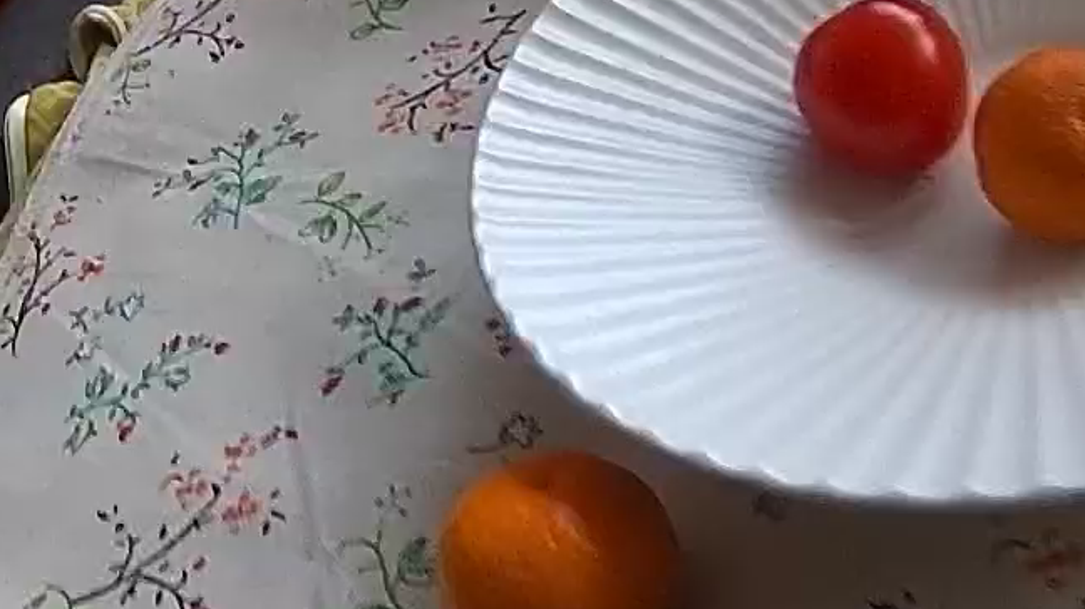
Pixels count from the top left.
Input: Check whether the width of the red tomato at [878, 84] is under 5 centimeters. Answer yes or no.
Output: Yes.
Input: What distance is the small orange at [1064, 121] from the camera at?
Output: 21.6 centimeters.
Input: Distance, the white ribbed plate at [776, 318] to the red tomato at [878, 84]?
Output: 5.7 centimeters.
